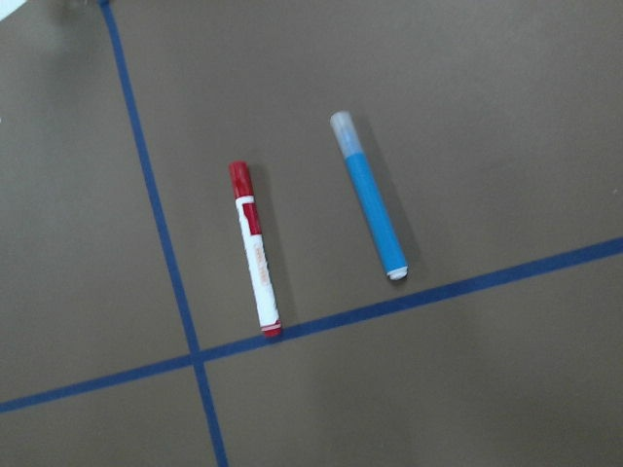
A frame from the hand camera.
Operator: From where the camera stands, is point (91, 247) or point (579, 256) closer? Reply in plain English.
Robot: Between point (91, 247) and point (579, 256), the one more in the foreground is point (579, 256).
Operator: What's the range from the camera to point (310, 370), in centimeters? Reply in plain English.
Robot: From the viewpoint of this photo, point (310, 370) is 34.6 cm away.
Operator: What's the depth to point (162, 430), in centimeters? Reply in plain English.
Robot: The range from the camera to point (162, 430) is 38.4 cm.
Operator: depth from camera for point (14, 35)
(in centimeters) Reply in plain English.
Robot: Measured from the camera, point (14, 35) is 47.2 cm away.
